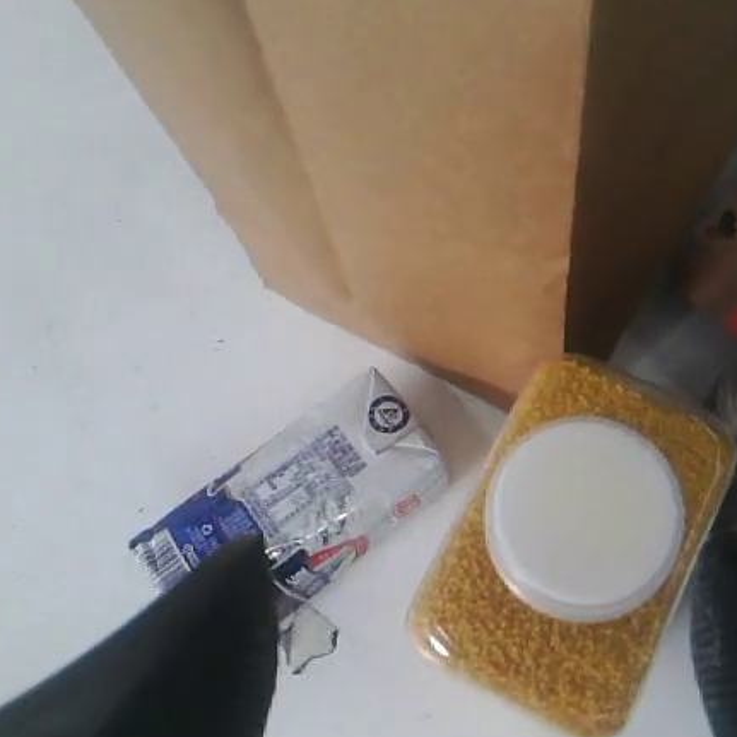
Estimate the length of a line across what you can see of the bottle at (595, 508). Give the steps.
True size ≈ 8.2 cm
Endpoints: (503, 694), (655, 390)
Apparent size = √((655 - 503)² + (694 - 390)²) = 340 px
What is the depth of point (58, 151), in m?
0.41
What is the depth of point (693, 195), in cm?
30.4
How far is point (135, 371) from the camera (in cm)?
36.2
